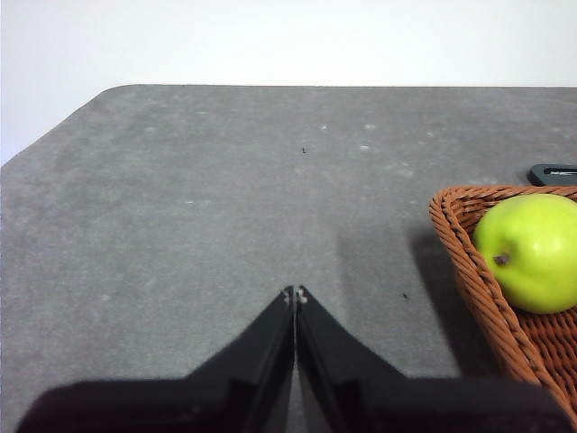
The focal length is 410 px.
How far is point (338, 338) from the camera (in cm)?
9.5
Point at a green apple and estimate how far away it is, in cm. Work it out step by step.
Pixel: (526, 236)
Endpoints: (524, 195), (524, 309)
Size in pixels = 309 - 195 = 114 px
Real size ≈ 7.0 cm
Distance = focal length × real size / size in pixels = 410 × 7.0 / 114 = 25.2 cm
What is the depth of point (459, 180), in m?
0.44
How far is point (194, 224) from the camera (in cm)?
36.9
